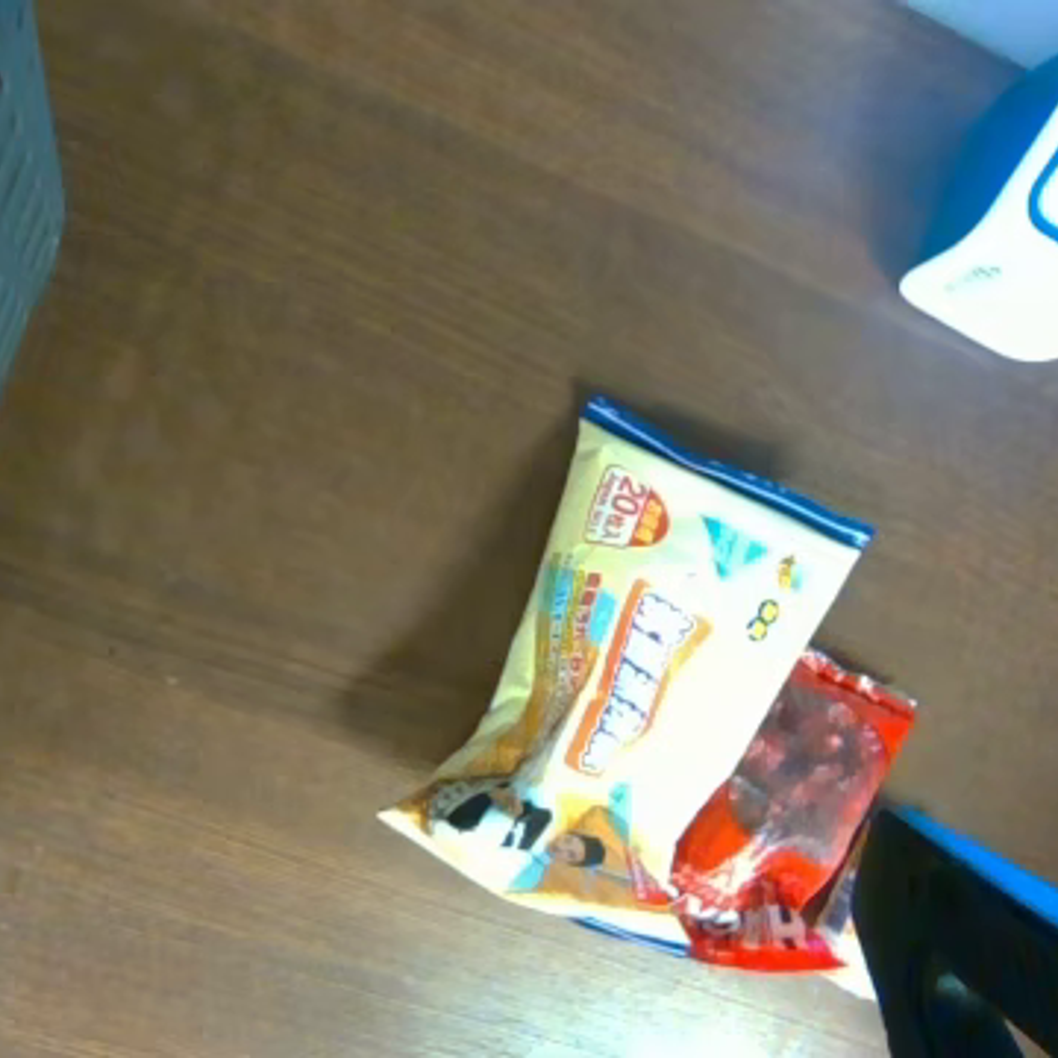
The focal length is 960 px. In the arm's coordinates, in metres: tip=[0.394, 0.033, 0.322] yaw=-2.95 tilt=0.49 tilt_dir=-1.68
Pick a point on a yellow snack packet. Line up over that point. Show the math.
Yellow snack packet: at (695, 562)
Spot straight below the gripper: (273, 614)
Gap right in the picture ≈ 0.180 m
Gap up in the picture ≈ 0.025 m
Picture right, in the arm's axes = (cos(yaw), sin(yaw)) = (cos(-2.95), sin(-2.95)) = (-0.982, -0.190)
Picture up, in the arm's axes = (-sin(yaw), cos(yaw)) = (0.190, -0.982)
Move = gap right · picture right + gap up · picture up = 0.180 · (-0.982, -0.190) + 0.025 · (0.190, -0.982) = (-0.172, -0.059) m
New position = tip + move = (0.394, 0.033) + (-0.172, -0.059) = (0.222, -0.026) m
Distance to move = √((-0.172)² + (-0.059)²) = 0.182 m
Already lined up (within 0.02 m)? 0.182 ≥ 0.02, so no
